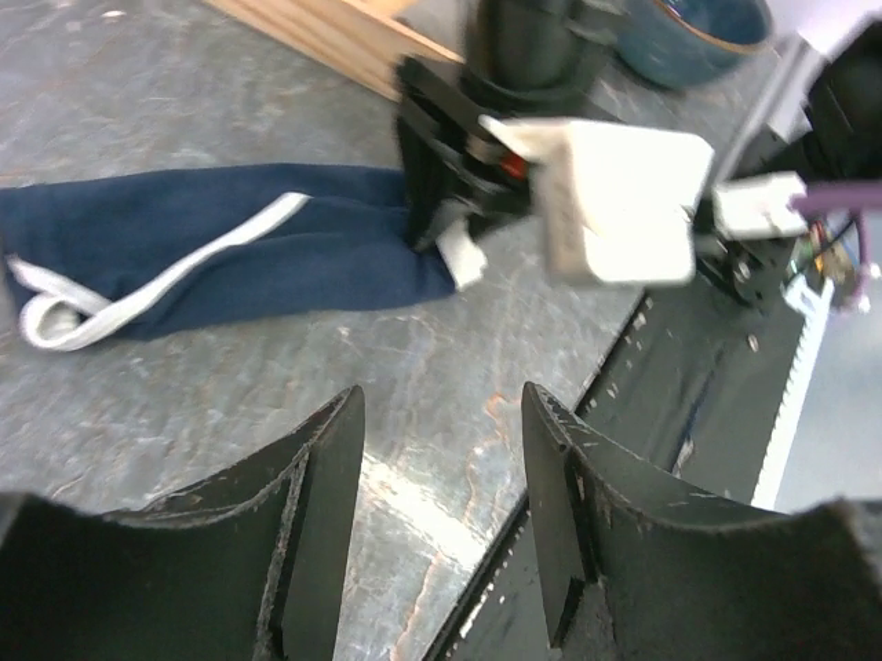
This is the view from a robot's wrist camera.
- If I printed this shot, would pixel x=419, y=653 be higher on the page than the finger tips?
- no
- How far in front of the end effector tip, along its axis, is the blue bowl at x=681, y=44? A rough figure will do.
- approximately 34cm
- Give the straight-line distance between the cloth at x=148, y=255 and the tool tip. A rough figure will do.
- approximately 18cm
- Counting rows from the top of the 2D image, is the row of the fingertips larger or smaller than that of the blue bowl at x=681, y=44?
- larger
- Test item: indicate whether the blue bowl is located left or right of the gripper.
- right
